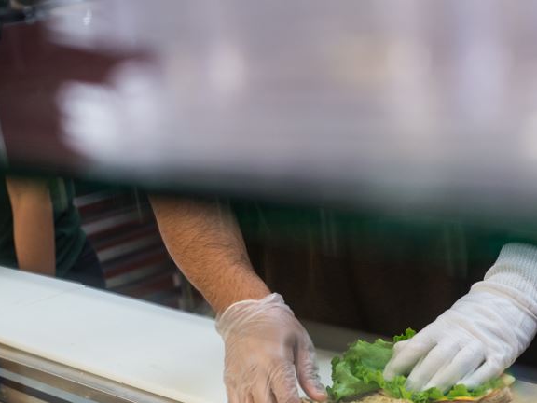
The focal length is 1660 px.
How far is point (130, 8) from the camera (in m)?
0.794
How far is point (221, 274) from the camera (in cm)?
180.9
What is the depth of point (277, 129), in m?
0.768
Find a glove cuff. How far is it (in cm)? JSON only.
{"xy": [522, 278], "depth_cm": 172.9}
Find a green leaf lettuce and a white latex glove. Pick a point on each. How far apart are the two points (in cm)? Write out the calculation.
Green leaf lettuce: pixel (372, 376), depth ~ 163.9 cm
White latex glove: pixel (481, 324), depth ~ 166.9 cm
Difference across the image ~ 12.2 cm
Depth difference = 166.9 - 163.9 = 3.0 cm
Straight-line distance = sqrt(difference across the image**2 + depth difference**2) = sqrt(12.2**2 + 3.0**2) = 12.6 cm
